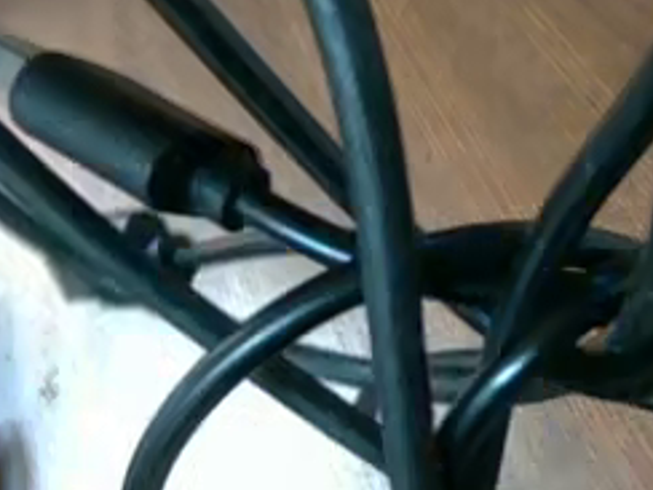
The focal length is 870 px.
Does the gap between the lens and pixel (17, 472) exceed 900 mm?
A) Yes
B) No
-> B
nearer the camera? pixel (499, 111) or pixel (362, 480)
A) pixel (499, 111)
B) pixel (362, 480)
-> B
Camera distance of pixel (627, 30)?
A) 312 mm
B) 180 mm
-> A
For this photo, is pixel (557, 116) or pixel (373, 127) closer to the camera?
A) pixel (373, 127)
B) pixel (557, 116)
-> A
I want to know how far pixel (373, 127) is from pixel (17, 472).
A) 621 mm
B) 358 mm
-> B
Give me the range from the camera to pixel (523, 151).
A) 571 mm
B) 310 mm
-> B
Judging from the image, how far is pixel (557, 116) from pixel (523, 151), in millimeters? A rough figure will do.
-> 18 mm.
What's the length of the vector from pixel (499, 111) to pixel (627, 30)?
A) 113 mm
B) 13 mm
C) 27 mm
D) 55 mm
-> D
